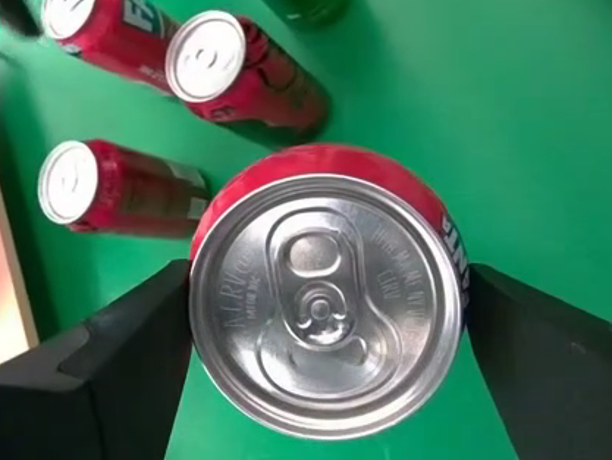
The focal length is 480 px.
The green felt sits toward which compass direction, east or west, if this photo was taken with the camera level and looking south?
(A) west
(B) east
A

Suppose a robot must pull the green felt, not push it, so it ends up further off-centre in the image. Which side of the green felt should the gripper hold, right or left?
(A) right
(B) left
A

